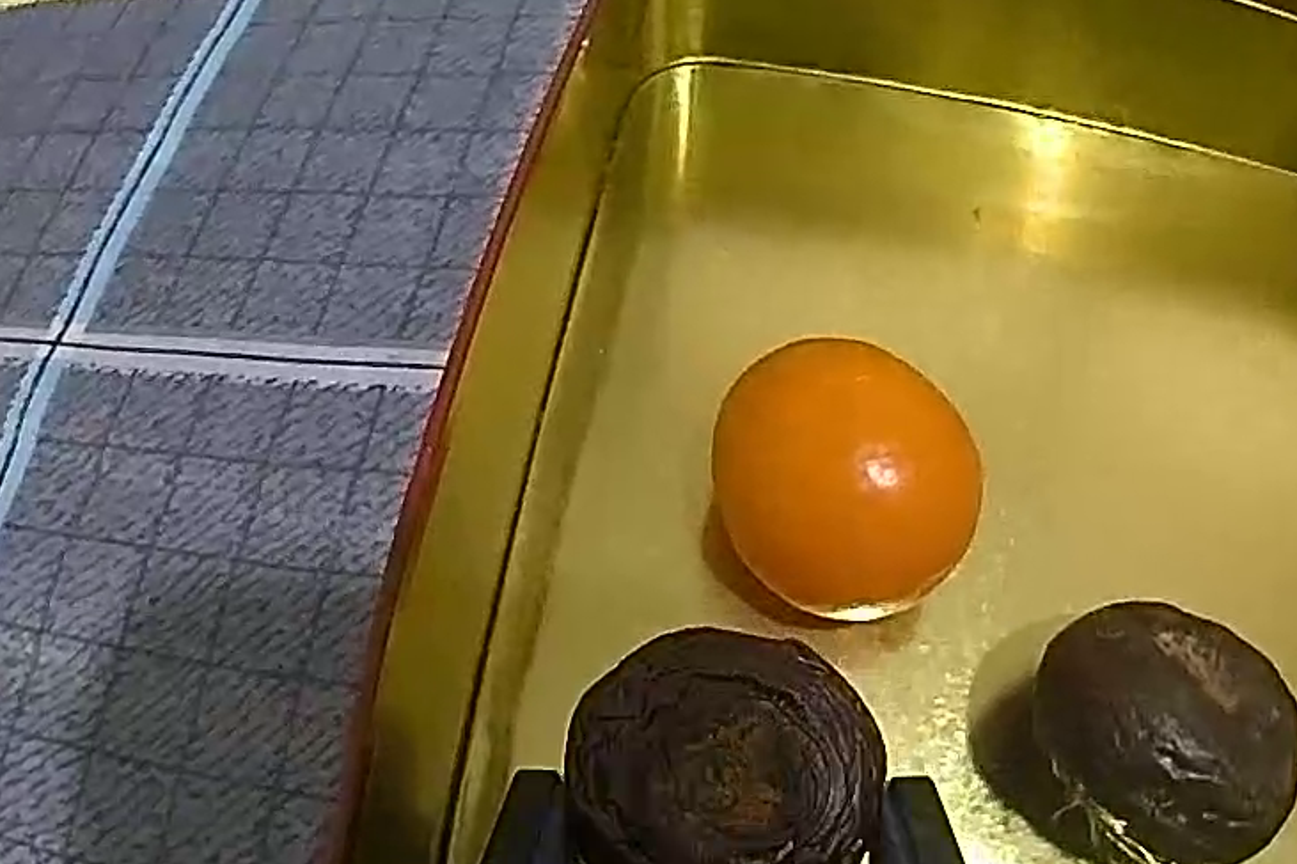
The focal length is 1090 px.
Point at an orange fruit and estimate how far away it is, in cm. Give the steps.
Pixel: (847, 467)
Endpoints: (739, 376), (941, 578)
Apparent span = sqrt((941 - 739)^2 + (578 - 376)^2) = 286 px
Physical span: about 3.7 cm
Distance = focal length * physical span / apparent span = 1090 * 3.7 / 286 = 14.1 cm
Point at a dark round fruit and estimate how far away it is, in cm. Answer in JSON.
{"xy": [728, 772], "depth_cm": 10.9}
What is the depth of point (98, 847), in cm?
13.7
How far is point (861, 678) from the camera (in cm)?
15.2
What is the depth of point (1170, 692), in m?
0.123
